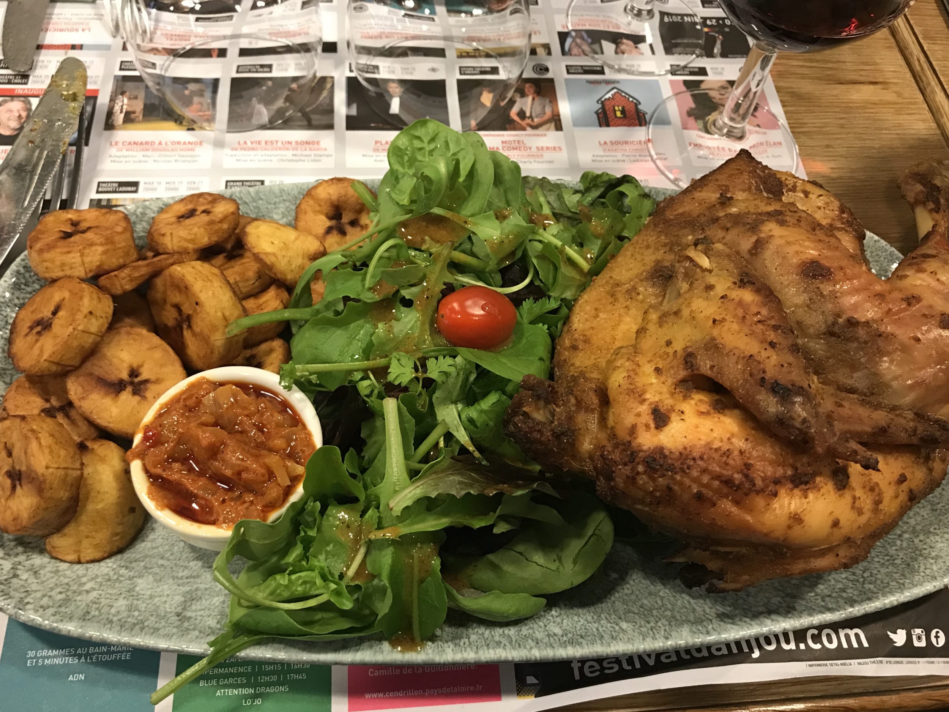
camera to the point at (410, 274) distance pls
About 29.3 cm.
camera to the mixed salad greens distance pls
About 28.9 cm.
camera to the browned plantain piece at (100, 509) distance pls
About 26.6 cm.
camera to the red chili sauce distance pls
About 26.3 cm.
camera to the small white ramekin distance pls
About 28.3 cm.
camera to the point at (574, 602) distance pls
About 27.3 cm.
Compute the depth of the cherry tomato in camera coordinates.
About 27.7 cm.
